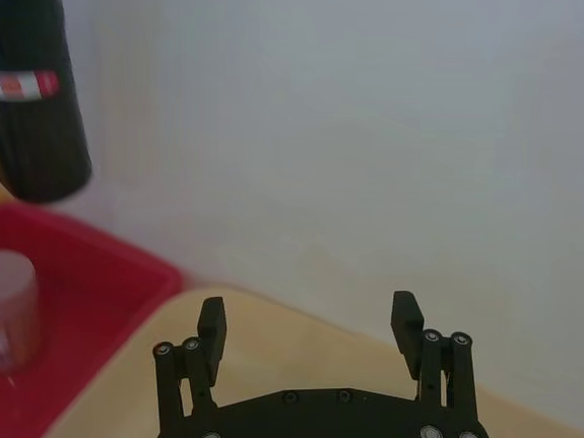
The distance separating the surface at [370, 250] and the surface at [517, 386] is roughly 137 millimetres.
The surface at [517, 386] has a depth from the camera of 267 millimetres.
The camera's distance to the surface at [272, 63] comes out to 229 millimetres.
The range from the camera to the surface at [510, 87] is 192 millimetres.
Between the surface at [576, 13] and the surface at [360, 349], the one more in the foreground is the surface at [576, 13].
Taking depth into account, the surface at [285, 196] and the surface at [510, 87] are 142 millimetres apart.
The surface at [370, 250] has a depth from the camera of 260 millimetres.
